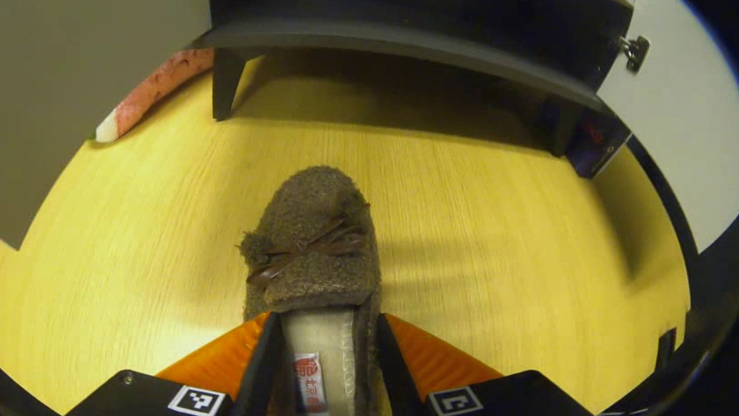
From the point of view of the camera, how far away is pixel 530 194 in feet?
1.007

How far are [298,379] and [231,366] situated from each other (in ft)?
0.154

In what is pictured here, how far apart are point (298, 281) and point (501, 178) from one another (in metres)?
0.272

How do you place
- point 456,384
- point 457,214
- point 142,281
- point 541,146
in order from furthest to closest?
point 541,146 > point 457,214 > point 142,281 > point 456,384

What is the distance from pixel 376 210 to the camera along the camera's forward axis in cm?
25.7

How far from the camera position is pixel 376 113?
350 mm

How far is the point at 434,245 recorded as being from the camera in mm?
245

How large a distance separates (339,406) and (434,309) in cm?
11.7

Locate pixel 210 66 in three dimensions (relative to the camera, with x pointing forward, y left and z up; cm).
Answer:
(37.0, 25.0, 26.3)

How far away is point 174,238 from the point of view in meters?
0.205

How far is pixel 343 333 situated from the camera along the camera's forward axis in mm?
135

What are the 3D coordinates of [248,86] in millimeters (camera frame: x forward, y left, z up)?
(352, 167, 196)

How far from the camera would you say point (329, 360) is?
5.03 inches

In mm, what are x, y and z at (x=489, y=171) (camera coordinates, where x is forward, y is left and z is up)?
(316, -140, 46)

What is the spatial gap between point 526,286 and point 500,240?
0.186 ft

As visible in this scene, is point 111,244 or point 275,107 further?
point 275,107

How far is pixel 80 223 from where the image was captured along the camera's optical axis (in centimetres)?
18.6

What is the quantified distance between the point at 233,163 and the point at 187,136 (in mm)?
85

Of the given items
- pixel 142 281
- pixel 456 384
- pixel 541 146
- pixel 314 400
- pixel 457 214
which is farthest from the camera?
pixel 541 146

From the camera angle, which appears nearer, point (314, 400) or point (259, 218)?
point (314, 400)

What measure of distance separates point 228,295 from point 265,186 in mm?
118

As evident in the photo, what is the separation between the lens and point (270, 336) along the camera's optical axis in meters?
0.115

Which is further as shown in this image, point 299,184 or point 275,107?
point 275,107
